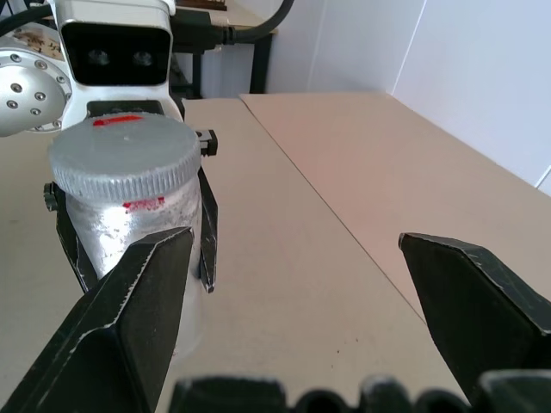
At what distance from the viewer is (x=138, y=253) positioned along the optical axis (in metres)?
0.073

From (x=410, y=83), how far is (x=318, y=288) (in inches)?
26.20

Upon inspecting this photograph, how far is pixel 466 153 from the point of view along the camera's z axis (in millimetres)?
678

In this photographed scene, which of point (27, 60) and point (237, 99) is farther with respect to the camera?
point (237, 99)

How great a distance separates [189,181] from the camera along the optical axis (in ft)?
0.396

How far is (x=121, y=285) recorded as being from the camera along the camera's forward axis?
0.212 ft

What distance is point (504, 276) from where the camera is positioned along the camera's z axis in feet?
0.222

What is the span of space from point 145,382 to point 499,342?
0.225ft

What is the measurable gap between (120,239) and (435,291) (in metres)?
0.098

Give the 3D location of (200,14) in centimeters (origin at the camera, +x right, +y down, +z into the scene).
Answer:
(-3.4, -9.2, 16.1)

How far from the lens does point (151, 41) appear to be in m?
0.142

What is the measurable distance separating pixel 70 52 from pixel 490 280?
0.164 m

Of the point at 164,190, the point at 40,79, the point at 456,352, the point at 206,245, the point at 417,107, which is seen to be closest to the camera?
the point at 456,352

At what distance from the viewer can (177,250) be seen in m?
0.089

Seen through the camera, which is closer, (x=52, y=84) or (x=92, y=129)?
(x=92, y=129)

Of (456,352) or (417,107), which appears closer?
(456,352)

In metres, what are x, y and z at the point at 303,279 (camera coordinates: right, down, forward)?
(0.034, 0.077, 0.358)

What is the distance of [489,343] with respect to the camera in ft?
0.219

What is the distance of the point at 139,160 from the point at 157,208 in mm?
17

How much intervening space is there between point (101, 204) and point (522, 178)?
736 mm

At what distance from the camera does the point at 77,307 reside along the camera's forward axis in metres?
0.061

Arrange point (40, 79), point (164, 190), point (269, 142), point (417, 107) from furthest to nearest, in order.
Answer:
point (417, 107) → point (269, 142) → point (40, 79) → point (164, 190)

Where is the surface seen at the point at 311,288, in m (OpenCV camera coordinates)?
(0.042, 0.085, 0.350)
